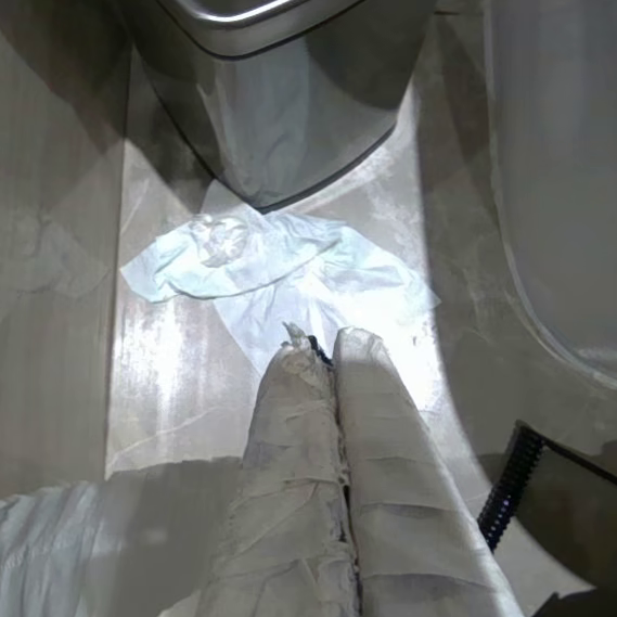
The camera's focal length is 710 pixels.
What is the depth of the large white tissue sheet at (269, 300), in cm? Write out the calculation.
Physical size ~ 13.6 cm
Opposite edges: (240, 346), (323, 219)
Size in the image = sqrt((323 - 240)**2 + (346 - 219)**2) = 152 px
Depth = focal length * physical size / size in the image = 710 * 13.6 / 152 = 63.5 cm
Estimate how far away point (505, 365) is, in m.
0.638
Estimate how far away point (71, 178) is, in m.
0.518
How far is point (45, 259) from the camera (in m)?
0.477
